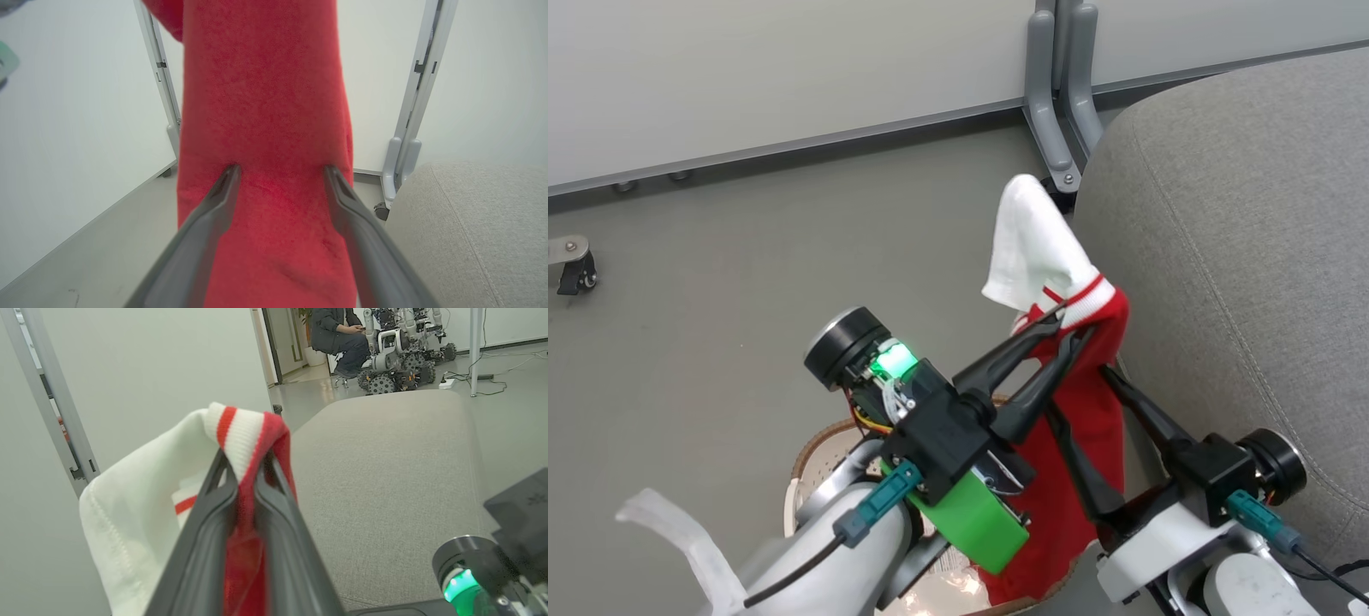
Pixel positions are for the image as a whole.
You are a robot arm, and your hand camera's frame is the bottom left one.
Looking at this photo, what's the depth of the person at 338,330?
=> 293 cm
I'd like the distance from the camera to the spot at 463,371.
=> 274 cm
does the spot at 511,344 sit further than 130 cm away from the lens
(Y/N)
=> Y
